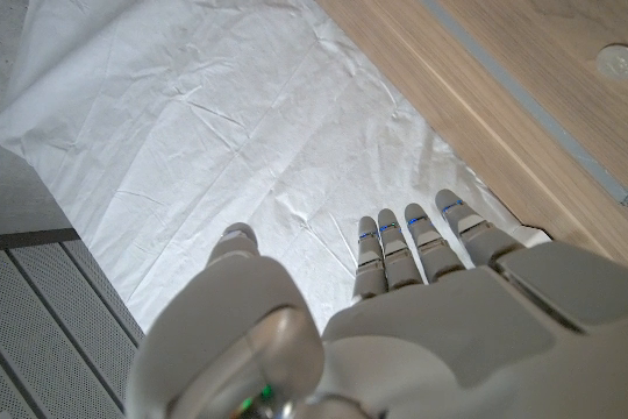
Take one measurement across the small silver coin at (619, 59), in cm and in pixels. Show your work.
Actual size ≈ 2.1 cm
Edge pixels: (619, 43), (619, 79)
Apparent size = 79 − 43 = 36 px
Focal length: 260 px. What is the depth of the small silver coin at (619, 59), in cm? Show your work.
Distance from the camera = focal length × actual size / apparent size = 260 × 2.1 / 36 = 15.2 cm
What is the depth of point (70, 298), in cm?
125.5
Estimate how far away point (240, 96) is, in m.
0.59
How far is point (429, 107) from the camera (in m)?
0.45
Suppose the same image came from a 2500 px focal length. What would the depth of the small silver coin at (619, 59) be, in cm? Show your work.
Distance from the camera = focal length × actual size / apparent size = 2500 × 2.1 / 36 = 145.8 cm
